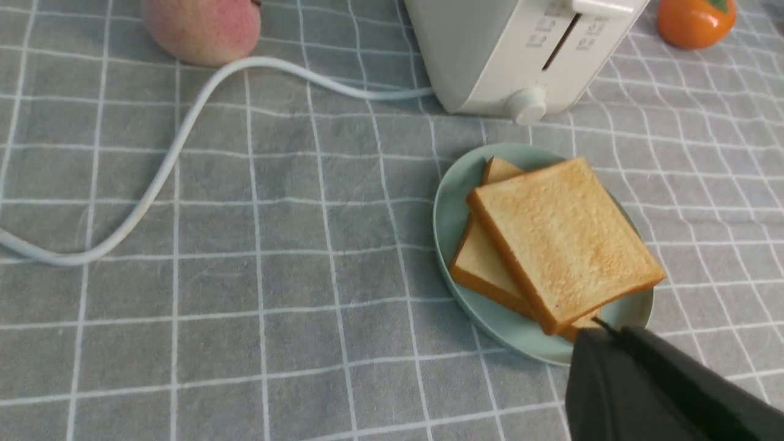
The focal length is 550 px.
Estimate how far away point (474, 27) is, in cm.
39.4
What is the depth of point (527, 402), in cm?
37.8
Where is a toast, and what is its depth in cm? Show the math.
Location: (560, 235)
Edges: (522, 172), (605, 304)
Size in pixels = sqrt((605 - 522)^2 + (304 - 172)^2) = 156 px
Real size ≈ 10.8 cm
Depth = focal length * real size / size in pixels = 550 * 10.8 / 156 = 38.1 cm
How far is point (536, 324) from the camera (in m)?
0.386
